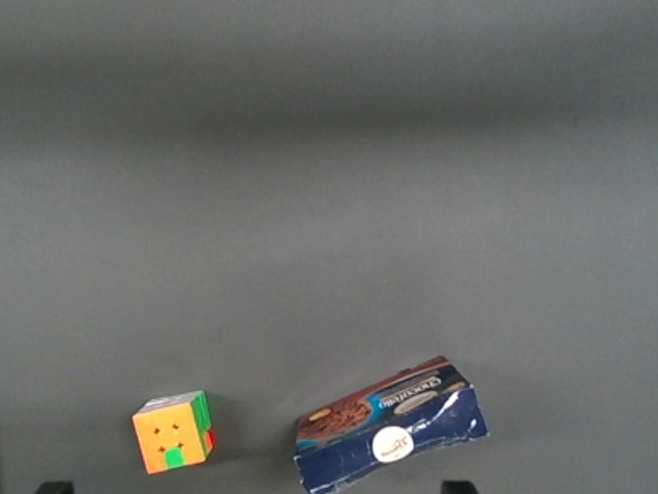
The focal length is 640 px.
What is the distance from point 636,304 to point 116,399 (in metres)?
0.516

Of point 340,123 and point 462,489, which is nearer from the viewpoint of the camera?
point 462,489

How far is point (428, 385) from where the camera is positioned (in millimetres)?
555

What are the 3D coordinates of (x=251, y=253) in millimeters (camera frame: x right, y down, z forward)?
(-75, 7, 620)

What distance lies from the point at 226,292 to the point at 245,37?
245mm

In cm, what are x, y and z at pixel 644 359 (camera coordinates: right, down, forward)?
(30.5, 11.0, 63.6)

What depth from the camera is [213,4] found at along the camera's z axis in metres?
0.616

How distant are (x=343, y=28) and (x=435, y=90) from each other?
10.6 centimetres

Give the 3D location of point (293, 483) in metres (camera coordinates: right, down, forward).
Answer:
(-0.035, 0.235, 0.622)

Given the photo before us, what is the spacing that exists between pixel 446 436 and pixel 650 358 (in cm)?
25.4

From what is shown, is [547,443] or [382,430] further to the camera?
[547,443]

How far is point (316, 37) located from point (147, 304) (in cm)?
30.6

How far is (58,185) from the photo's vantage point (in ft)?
2.011

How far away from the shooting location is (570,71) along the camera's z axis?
0.629 m

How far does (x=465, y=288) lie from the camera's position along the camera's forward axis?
0.627 m

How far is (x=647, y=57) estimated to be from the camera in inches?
24.86

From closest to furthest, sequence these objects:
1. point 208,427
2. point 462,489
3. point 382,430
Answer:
point 462,489
point 382,430
point 208,427

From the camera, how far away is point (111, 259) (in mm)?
614

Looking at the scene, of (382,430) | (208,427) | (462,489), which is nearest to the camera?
(462,489)

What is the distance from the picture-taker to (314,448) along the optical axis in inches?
20.87

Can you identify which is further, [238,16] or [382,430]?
[238,16]

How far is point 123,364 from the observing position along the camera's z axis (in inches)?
24.31
